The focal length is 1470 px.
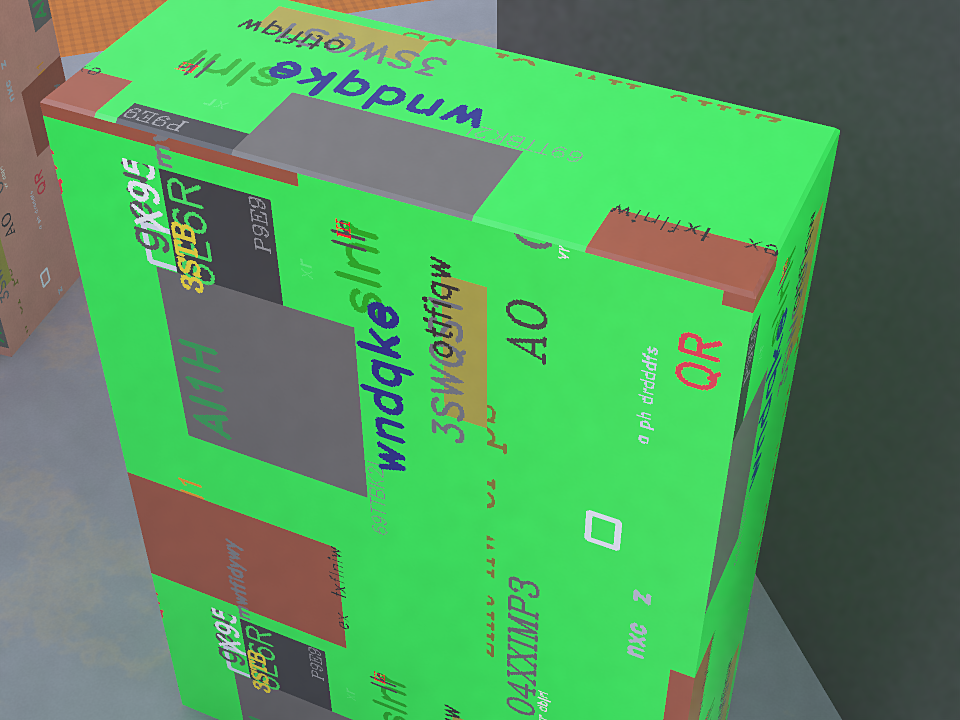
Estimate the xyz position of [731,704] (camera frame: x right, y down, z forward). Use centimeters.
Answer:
(7.4, 10.2, 43.3)

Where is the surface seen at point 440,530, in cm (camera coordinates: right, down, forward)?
(-0.9, 3.8, 32.6)

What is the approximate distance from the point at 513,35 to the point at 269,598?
30.3 cm

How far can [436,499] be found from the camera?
0.32 metres

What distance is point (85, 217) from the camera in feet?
1.02

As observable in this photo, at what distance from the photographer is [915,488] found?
35.9 centimetres

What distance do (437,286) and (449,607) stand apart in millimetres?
97

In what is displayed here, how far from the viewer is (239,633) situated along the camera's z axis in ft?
1.29

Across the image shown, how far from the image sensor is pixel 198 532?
0.37 metres

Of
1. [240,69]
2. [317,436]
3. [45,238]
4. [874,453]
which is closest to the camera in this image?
[240,69]

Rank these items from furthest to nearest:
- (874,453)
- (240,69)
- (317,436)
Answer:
(874,453), (317,436), (240,69)

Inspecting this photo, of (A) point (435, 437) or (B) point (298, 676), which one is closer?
(A) point (435, 437)

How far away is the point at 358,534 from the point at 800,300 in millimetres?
114

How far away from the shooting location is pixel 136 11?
8.238 ft

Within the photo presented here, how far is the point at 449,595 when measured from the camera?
34.0 cm

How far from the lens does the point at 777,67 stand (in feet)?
1.25

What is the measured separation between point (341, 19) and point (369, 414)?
0.09 meters

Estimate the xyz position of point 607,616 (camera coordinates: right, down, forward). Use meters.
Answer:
(0.028, 0.056, 0.320)

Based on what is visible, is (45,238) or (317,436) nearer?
(317,436)

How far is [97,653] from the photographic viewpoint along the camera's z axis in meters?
0.45

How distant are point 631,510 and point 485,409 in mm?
36

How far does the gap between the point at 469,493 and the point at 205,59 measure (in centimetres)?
10.7

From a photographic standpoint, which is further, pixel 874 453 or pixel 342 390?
pixel 874 453
